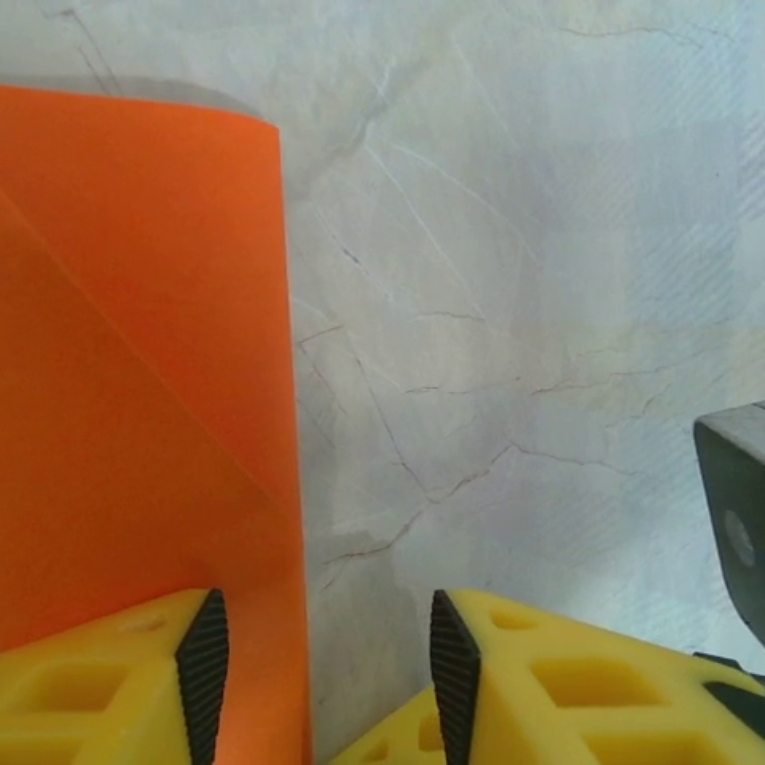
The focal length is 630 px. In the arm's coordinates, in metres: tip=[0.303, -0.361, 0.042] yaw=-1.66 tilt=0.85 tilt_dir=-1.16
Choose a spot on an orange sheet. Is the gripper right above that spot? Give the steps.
Orange sheet: pixel (56, 373)
Going straight down, the gripper lands at: (246, 585)
Gap right in the picture ≈ -0.030 m
Gap up in the picture ≈ 0.037 m
Picture right, in the arm's axes = (cos(yaw), sin(yaw)) = (cos(-1.66), sin(-1.66)) = (-0.089, -0.996)
Picture up, in the arm's axes = (-sin(yaw), cos(yaw)) = (0.996, -0.089)
Move = gap right · picture right + gap up · picture up = -0.030 · (-0.089, -0.996) + 0.037 · (0.996, -0.089) = (0.040, 0.027) m
Target = tip + move = (0.303, -0.361) + (0.040, 0.027) = (0.343, -0.334) m
Distance to move = √(0.040² + 0.027²) = 0.048 m
Lined up (within 0.02 m)? 0.048 ≥ 0.02, so no
